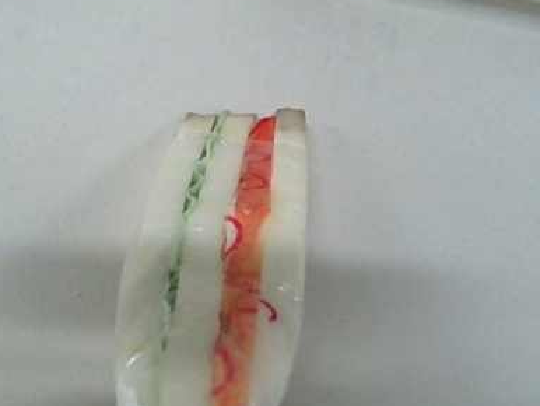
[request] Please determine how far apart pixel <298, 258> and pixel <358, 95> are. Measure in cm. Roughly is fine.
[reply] 10
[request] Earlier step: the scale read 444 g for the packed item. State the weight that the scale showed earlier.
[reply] The scale showed 444 g earlier.
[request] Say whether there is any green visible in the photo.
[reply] Yes, there is a strip of pale green visible.
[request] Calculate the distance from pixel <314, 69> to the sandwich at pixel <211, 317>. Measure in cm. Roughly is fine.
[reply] 12
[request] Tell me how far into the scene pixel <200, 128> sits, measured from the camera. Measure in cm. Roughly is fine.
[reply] 19
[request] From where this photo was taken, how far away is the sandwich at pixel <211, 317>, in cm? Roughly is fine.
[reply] 13
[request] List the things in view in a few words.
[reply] A layered sandwich, a pale surface
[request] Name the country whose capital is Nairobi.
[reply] Kenya
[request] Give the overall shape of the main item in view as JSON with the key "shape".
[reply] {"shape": "wedge"}
